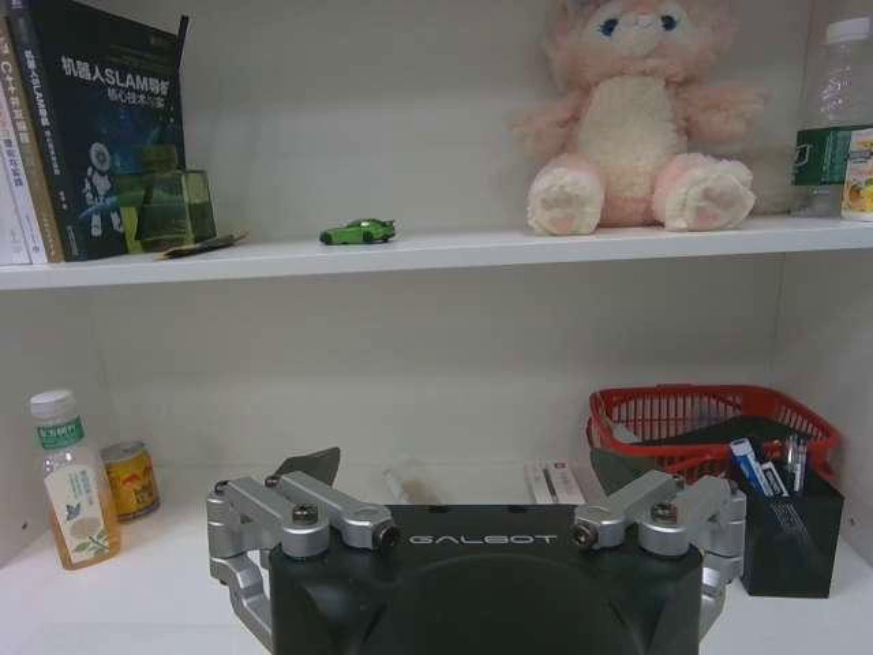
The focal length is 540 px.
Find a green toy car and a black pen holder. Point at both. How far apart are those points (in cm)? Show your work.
Green toy car: pixel (359, 231), depth ≈ 54.3 cm
Black pen holder: pixel (785, 531), depth ≈ 49.4 cm
Offset in the image plane ≈ 49.3 cm
Depth offset = 54.3 − 49.4 = 4.9 cm
Straight-line distance = √(offset in the image plane² + depth offset²) = √(49.3² + 4.9²) = 49.5 cm
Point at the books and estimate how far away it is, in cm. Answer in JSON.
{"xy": [104, 128], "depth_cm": 58.2}
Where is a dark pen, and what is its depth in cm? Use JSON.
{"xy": [203, 246], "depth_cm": 57.0}
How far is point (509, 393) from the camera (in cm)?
76.1
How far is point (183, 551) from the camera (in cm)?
63.1
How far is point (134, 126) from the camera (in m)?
0.621
